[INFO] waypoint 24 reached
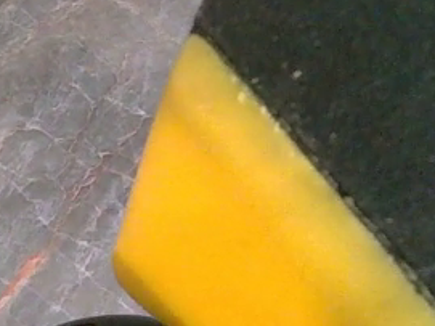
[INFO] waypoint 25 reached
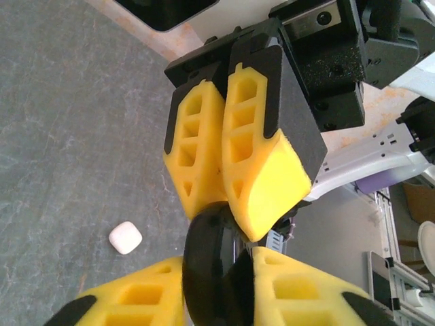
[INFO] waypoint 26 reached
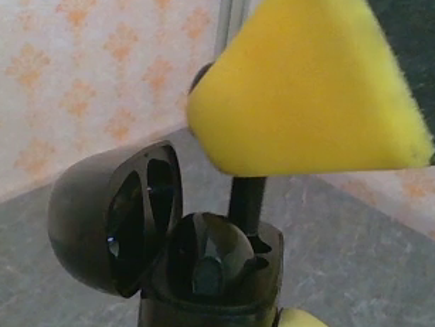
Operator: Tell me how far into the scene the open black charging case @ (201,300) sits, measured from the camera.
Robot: I'd estimate 7.6 cm.
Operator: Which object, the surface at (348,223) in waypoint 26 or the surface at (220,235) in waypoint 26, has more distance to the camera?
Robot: The surface at (348,223) in waypoint 26, I'd say.
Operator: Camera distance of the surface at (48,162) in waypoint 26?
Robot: I'd say 72.9 cm.
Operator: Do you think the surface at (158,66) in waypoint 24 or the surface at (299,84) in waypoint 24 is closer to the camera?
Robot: That would be the surface at (299,84) in waypoint 24.
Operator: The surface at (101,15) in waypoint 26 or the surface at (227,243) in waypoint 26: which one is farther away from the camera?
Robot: I think the surface at (101,15) in waypoint 26.
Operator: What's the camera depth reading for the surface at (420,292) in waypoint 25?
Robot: I'd say 79.8 cm.
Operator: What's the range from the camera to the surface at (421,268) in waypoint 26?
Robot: I'd estimate 67.4 cm.
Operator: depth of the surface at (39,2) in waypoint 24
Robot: About 26.6 cm.
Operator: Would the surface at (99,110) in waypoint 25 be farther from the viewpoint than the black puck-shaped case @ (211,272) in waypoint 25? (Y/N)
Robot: Y
